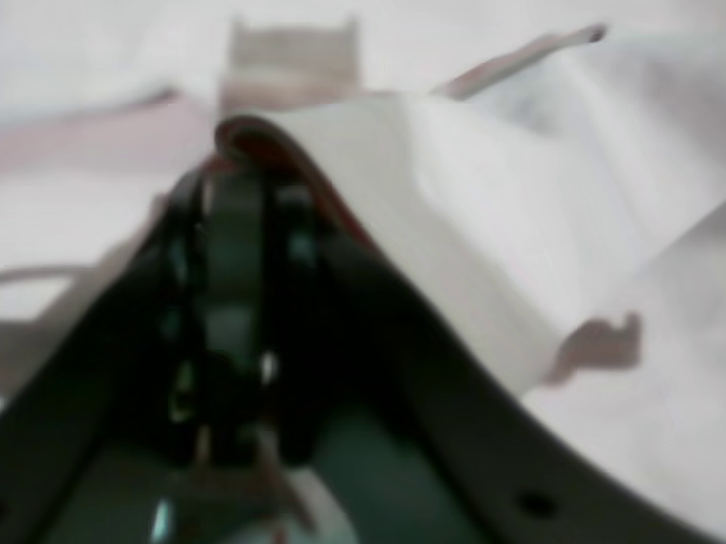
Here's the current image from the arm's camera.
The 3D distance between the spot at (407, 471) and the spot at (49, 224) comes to 15.9 cm.
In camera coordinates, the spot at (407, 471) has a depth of 7.0 cm.
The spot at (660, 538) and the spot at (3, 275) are 18.3 cm apart.
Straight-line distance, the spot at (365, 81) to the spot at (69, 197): 9.3 cm.
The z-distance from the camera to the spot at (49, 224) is 19.3 cm.
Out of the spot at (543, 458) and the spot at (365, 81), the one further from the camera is the spot at (365, 81).
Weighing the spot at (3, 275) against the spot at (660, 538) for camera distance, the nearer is the spot at (660, 538).
